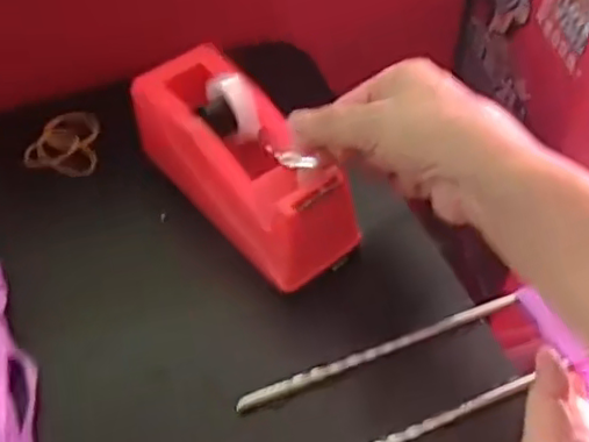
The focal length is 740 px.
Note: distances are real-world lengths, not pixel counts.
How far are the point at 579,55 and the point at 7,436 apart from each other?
0.419 meters

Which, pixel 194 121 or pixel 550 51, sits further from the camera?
pixel 550 51

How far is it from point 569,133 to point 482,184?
0.236 metres

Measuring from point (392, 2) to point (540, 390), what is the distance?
361mm

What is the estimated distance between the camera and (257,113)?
431 millimetres

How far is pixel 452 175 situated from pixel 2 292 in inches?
10.27

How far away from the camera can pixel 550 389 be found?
32.8 centimetres

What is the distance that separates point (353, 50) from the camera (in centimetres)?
60.2

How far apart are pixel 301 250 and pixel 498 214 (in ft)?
0.380

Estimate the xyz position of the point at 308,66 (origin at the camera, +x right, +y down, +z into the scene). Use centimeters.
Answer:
(1.1, -11.7, 55.9)

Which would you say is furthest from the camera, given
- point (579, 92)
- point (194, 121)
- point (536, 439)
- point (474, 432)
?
point (579, 92)

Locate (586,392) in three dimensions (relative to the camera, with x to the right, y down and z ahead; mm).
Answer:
(152, 89, 376)

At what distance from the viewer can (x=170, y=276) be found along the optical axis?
1.775 ft

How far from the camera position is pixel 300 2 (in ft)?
1.971

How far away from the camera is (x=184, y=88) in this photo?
443mm

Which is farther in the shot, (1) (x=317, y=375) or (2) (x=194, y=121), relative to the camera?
(2) (x=194, y=121)

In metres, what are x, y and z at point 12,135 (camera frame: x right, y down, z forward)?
(-0.202, -0.061, 0.537)

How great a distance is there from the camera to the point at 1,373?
0.394 metres

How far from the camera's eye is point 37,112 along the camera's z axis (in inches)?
21.40

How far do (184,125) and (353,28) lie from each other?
22.6cm

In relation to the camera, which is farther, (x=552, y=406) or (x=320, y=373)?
(x=320, y=373)

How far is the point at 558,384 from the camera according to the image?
0.330 meters

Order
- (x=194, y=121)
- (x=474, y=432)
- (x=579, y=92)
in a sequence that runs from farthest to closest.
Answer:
(x=579, y=92) → (x=194, y=121) → (x=474, y=432)
